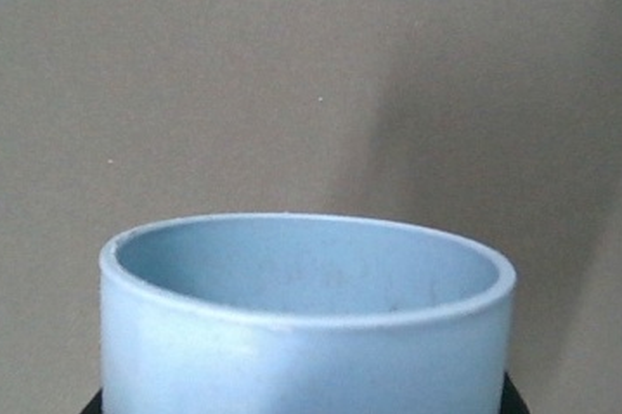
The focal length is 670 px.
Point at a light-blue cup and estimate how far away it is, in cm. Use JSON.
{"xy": [304, 364], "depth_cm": 9.3}
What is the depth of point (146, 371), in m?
0.103
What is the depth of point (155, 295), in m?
0.101
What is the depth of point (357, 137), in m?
0.245
